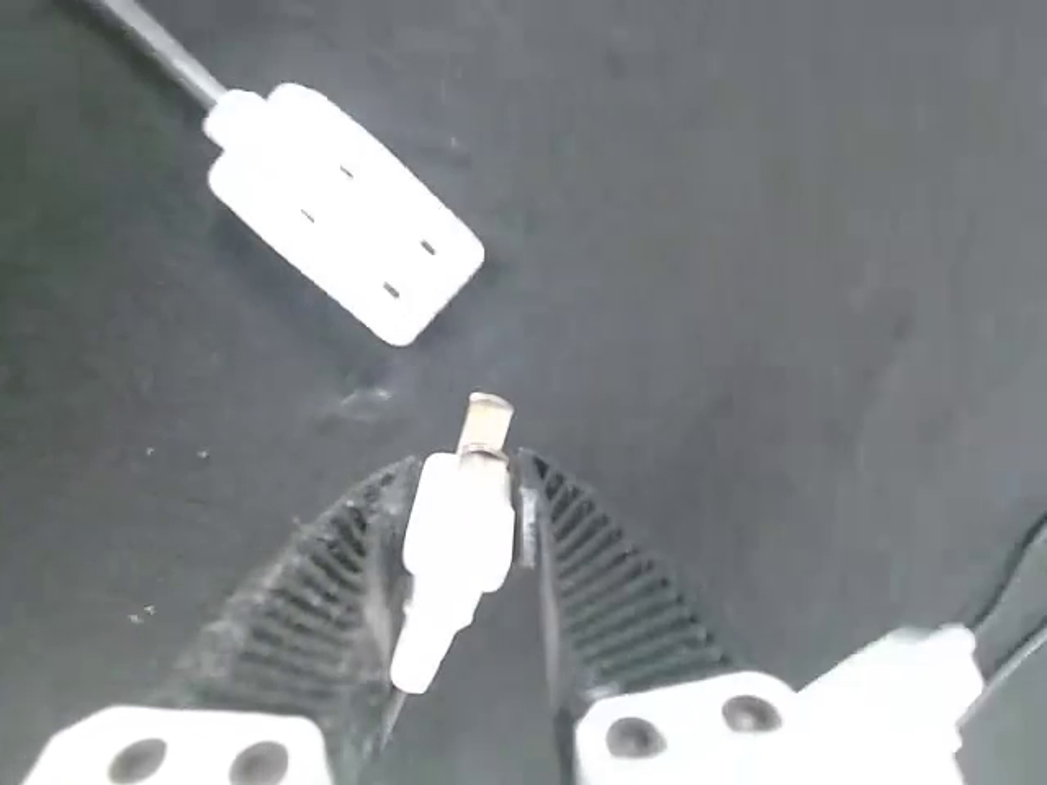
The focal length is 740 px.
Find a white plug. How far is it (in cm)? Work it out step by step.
Pixel: (463, 519)
Opposite edges: (405, 539), (511, 550)
Apparent span = √((511 - 405)² + (550 - 539)²) = 107 px
Actual span ≈ 1.7 cm
Depth = focal length · actual span / apparent span = 740 · 1.7 / 107 = 11.8 cm
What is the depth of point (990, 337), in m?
0.233
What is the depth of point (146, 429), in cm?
16.2
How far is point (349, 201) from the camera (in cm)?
15.0
